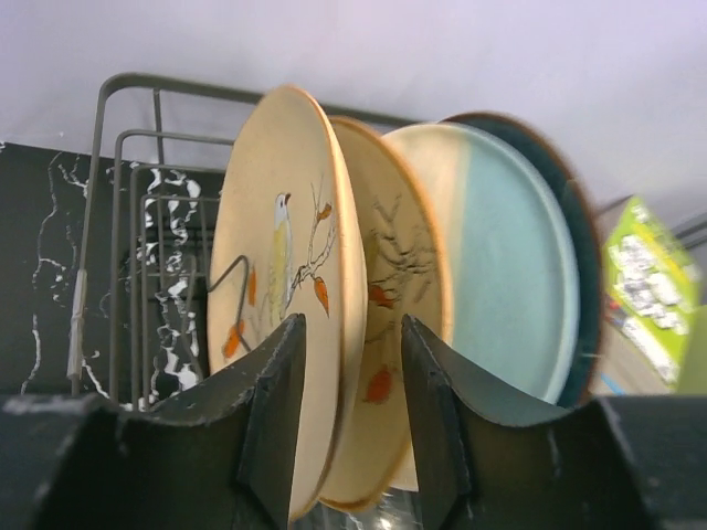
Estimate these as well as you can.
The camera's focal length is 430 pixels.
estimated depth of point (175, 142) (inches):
13
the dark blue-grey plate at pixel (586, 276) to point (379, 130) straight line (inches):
8
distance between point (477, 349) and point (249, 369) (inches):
6
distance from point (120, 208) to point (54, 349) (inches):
4
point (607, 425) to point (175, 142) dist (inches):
14
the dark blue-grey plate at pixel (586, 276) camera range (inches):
7
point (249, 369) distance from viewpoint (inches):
4
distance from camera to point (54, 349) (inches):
10
